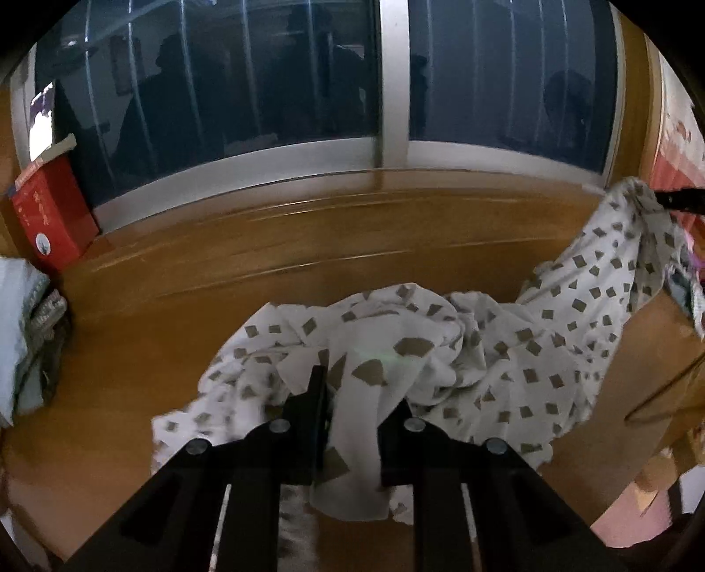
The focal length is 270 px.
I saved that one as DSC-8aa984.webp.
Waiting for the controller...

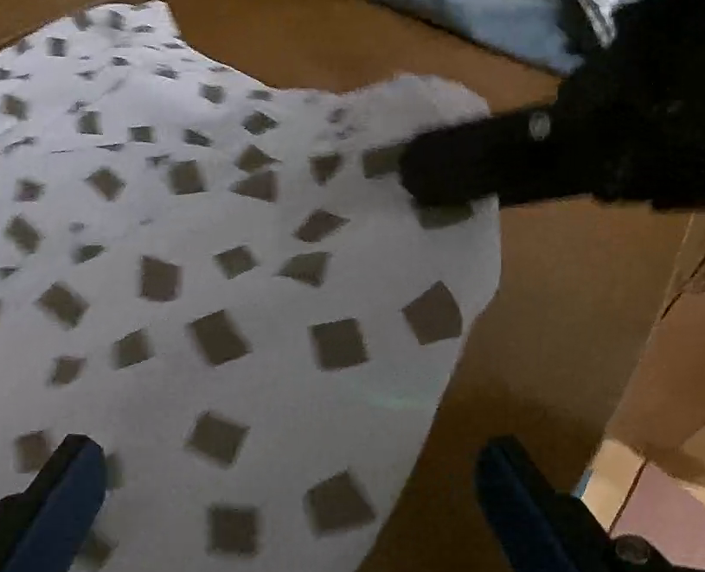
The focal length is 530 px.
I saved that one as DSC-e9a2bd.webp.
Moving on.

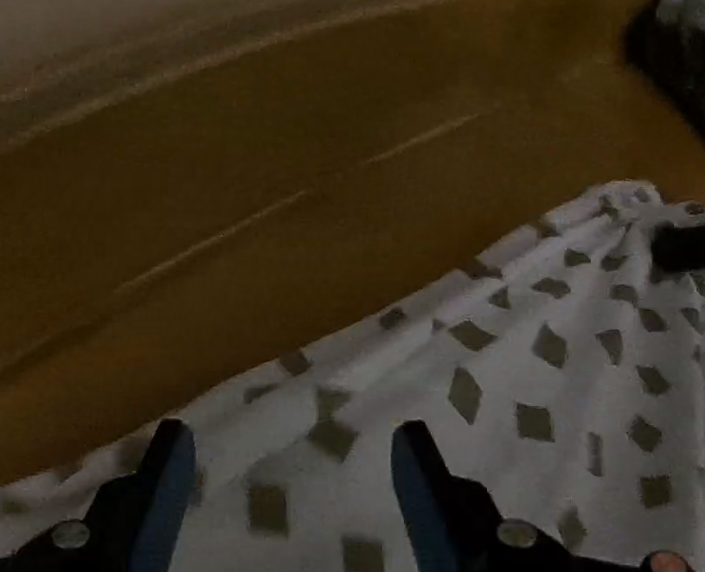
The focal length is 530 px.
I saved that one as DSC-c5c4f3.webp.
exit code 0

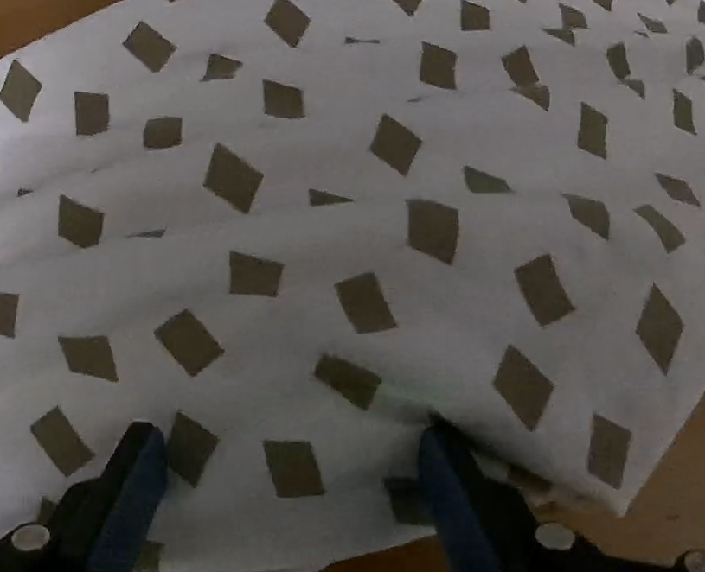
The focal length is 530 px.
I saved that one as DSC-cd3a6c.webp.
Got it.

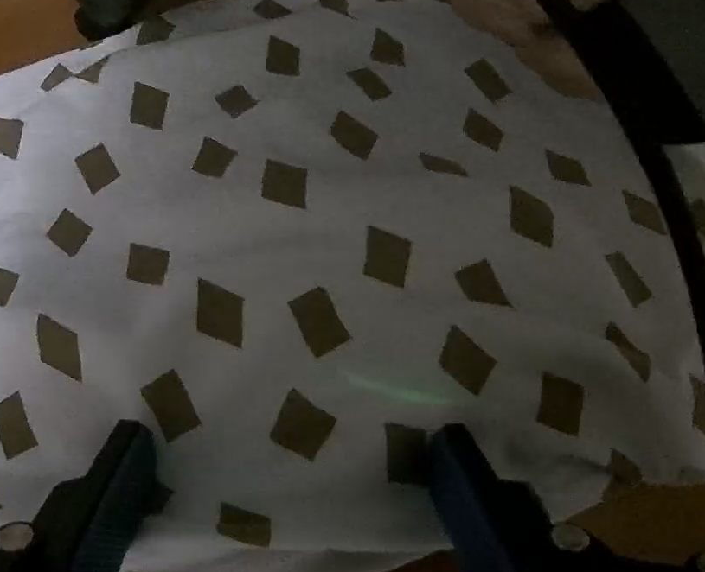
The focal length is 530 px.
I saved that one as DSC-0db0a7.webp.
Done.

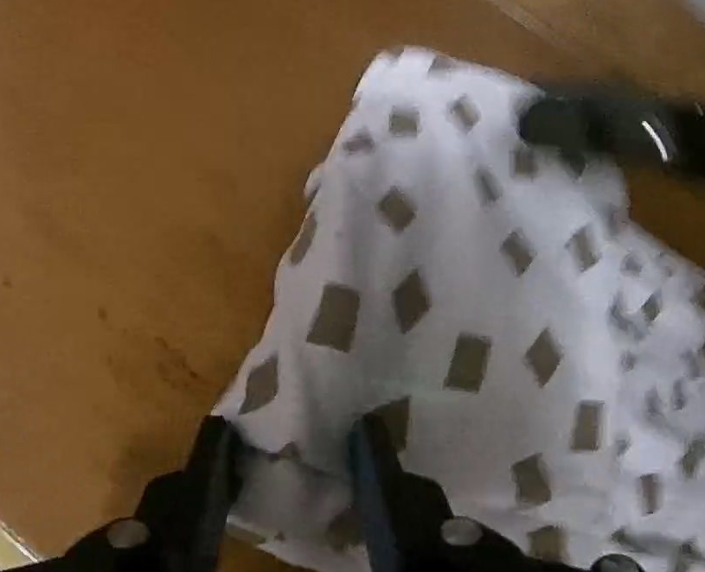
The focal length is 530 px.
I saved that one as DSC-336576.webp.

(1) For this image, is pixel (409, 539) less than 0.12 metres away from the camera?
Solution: Yes
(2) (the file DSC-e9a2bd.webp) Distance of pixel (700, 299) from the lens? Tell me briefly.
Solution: Pixel (700, 299) appears at a camera distance of 0.73 metres.
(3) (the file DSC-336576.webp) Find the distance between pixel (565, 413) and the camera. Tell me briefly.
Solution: The photo places pixel (565, 413) at a depth of 0.16 metres.
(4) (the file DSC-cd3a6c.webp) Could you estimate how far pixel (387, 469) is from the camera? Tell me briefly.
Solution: The depth at pixel (387, 469) is 0.12 metres.
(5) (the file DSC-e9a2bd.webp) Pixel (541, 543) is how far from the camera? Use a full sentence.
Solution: Seen from the camera, pixel (541, 543) lies at a depth of 0.08 metres.
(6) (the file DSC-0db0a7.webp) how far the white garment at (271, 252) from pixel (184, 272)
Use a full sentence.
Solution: The vector from the white garment at (271, 252) to pixel (184, 272) has a length of 0.02 metres.
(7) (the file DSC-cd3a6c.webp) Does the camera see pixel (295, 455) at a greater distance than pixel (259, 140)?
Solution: No
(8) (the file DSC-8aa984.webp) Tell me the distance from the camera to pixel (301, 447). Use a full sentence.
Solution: From where the picture was taken, pixel (301, 447) is about 0.08 metres away.
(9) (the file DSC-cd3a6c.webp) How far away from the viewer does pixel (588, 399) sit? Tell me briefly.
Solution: The depth of pixel (588, 399) is 0.12 metres.
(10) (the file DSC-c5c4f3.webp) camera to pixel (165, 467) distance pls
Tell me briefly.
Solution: Pixel (165, 467) is at a depth of 0.10 metres.
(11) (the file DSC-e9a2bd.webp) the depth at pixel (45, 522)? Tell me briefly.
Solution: The distance between the lens and pixel (45, 522) is 0.07 metres.
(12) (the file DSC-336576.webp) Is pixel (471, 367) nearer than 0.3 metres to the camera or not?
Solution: Yes
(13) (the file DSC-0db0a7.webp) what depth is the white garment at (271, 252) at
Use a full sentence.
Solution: Measured from the camera, the white garment at (271, 252) is 0.13 metres away.
